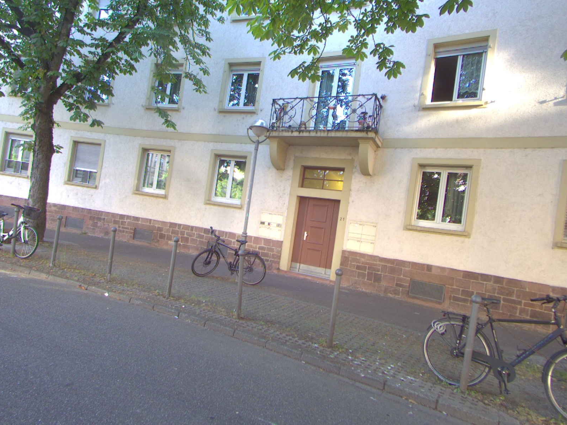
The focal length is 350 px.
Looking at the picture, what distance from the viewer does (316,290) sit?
8564mm

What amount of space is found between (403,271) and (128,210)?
9487mm

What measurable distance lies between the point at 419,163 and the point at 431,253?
220cm

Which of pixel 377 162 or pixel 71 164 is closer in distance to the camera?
pixel 377 162

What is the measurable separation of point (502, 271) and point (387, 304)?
258 cm

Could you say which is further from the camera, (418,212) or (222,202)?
(222,202)

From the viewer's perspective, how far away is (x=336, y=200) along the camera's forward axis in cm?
1017

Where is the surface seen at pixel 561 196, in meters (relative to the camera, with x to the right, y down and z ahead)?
(5.80, -0.32, 7.63)

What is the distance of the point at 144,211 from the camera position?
40.4 feet

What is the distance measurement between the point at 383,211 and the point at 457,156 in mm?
2128

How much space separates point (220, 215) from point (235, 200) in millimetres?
682

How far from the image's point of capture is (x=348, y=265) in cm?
961

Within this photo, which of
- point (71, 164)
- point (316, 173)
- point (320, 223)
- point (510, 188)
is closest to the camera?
point (510, 188)

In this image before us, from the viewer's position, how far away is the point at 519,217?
7.98 meters

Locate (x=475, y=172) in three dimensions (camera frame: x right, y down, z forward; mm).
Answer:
(4498, -905, 8498)

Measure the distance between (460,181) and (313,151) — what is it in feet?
13.0

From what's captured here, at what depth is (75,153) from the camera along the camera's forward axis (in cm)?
1319

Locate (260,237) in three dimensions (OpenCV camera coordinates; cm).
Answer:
(-74, 74, 1090)

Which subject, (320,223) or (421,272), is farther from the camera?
(320,223)

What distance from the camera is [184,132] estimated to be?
12112mm

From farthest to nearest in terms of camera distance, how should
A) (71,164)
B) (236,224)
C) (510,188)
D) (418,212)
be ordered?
(71,164) > (236,224) > (418,212) > (510,188)

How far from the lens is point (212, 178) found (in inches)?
459

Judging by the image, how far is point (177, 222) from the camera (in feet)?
39.1
